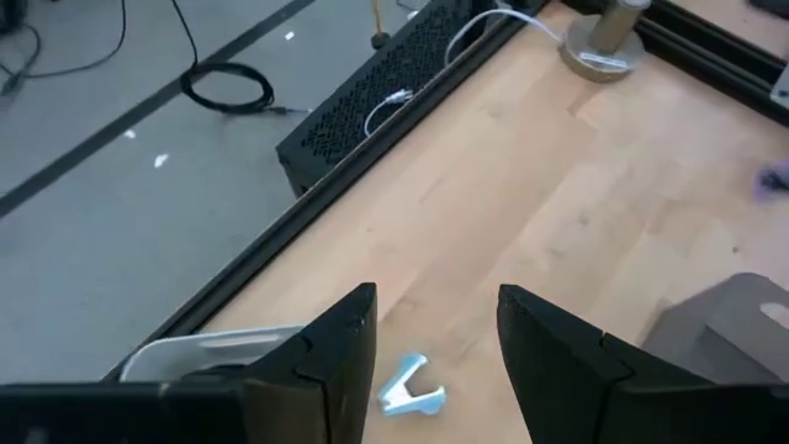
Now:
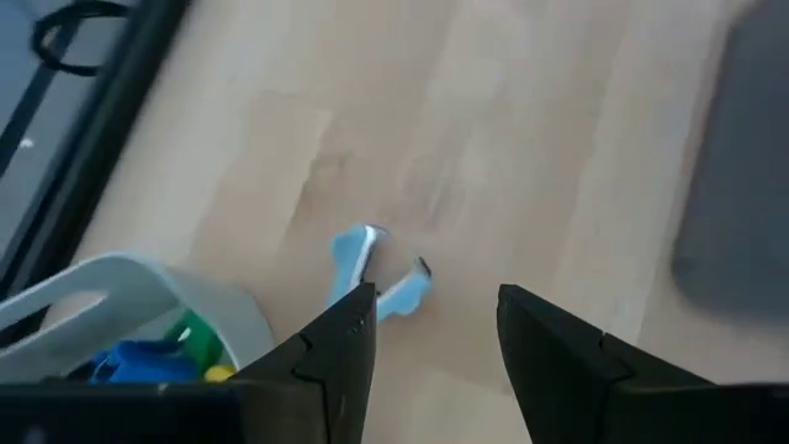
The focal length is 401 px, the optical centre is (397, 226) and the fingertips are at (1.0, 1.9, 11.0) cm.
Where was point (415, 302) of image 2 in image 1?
[436, 408]
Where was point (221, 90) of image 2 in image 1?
[360, 233]
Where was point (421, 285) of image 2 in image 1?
[442, 399]
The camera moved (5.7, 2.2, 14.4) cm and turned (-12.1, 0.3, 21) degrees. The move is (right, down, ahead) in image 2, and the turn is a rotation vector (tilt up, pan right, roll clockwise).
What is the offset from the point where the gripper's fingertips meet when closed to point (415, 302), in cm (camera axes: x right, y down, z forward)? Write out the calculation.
Match in image 1: (436, 408)
Lens distortion: small
Corrected for the turn = (436, 408) rotated by (12.1, -0.3, -21) degrees = (475, 292)
Shift in x = 475 - 415 = 60 px
Pixels from centre = 475 - 397 = 78 px
Depth = (focal length * move right - pixels from centre * move ahead) / shift = (401 * 5.7 - 78 * 14.4) / 60 = (2285.7 - 1123.2) / 60 = 1162.5 / 60 = 19.4 cm
Right of the camera = (x - centre x) * depth / focal length = (415 - 397) * 19.4 / 401 = 0.9 cm
Down from the camera = (y - centre y) * depth / focal length = (302 - 226) * 19.4 / 401 = 3.7 cm
Offset = (right, down, depth) - fingertips = (0.9, 3.7, 19.4) - (1.0, 1.9, 11.0) = (-0.1, 1.8, 8.4) cm
Between the fingers? no
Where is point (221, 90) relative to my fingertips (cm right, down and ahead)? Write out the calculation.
Match in image 1: (360, 233)
Lens distortion: small
Corrected for the turn = (360, 233) rotated by (12.1, -0.3, -21) degrees = (347, 163)
Shift in x = 347 - 221 = 126 px
Pixels from centre = 347 - 397 = -50 px
Depth = (focal length * move right - pixels from centre * move ahead) / shift = (401 * 5.7 - (-50) * 14.4) / 126 = (2285.7 - (-720)) / 126 = 3005.7 / 126 = 23.9 cm
Right of the camera = (x - centre x) * depth / focal length = (221 - 397) * 23.9 / 401 = -10.5 cm
Down from the camera = (y - centre y) * depth / focal length = (90 - 226) * 23.9 / 401 = -8.1 cm
Offset = (right, down, depth) - fingertips = (-10.5, -8.1, 23.9) - (1.0, 1.9, 11.0) = (-11.5, -10.0, 12.9) cm
Between the fingers? no
